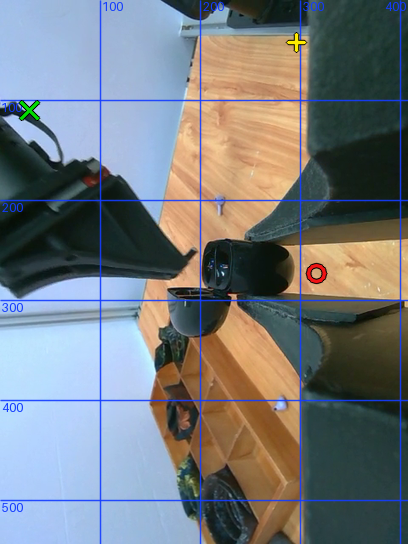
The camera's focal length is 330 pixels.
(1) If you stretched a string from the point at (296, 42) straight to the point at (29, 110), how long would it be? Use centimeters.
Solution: 52.1 centimetres
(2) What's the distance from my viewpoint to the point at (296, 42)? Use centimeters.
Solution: 40.7 centimetres
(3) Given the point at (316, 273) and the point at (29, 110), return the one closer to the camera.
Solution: the point at (316, 273)
